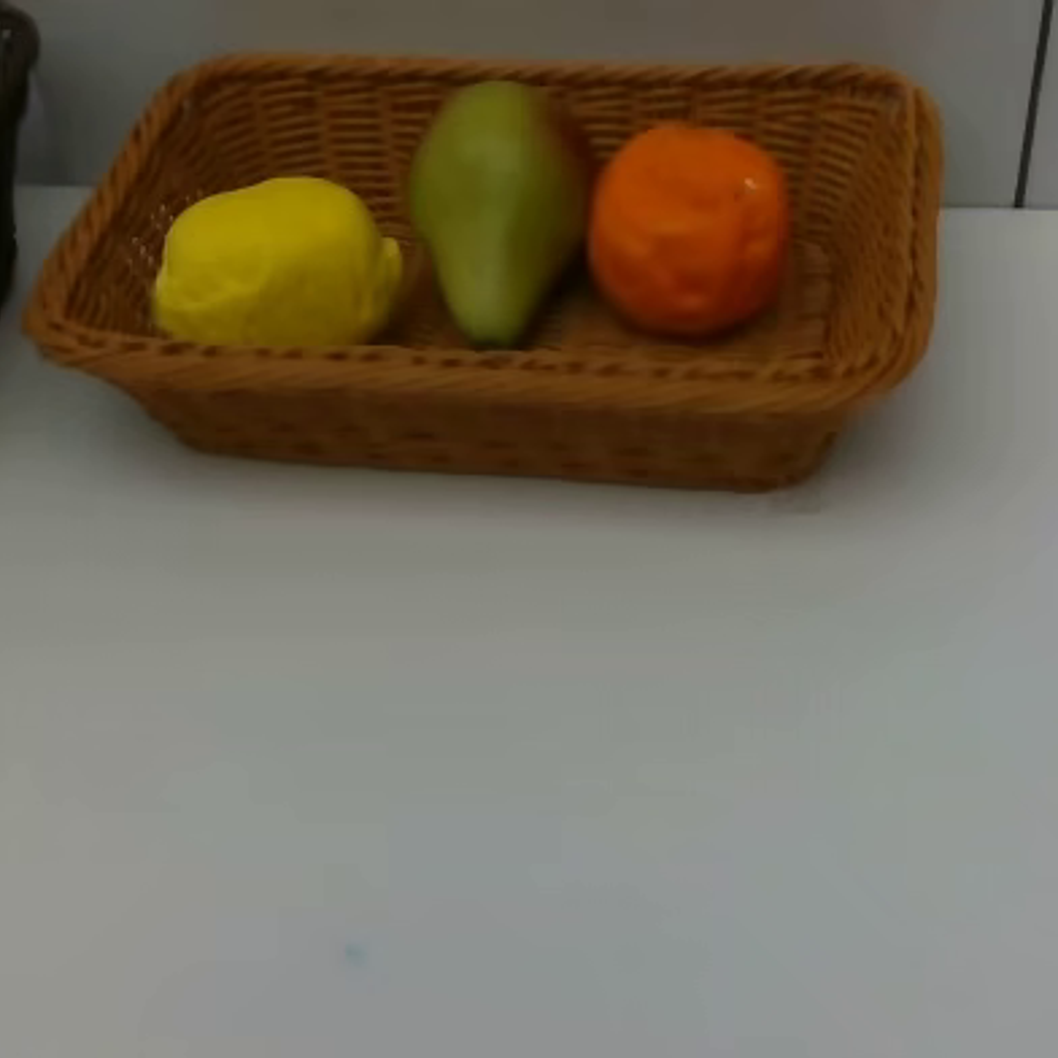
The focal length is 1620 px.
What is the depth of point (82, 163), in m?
0.711
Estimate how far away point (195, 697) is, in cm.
51.7
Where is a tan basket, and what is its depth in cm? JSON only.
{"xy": [506, 422], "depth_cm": 54.0}
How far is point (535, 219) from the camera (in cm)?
57.6
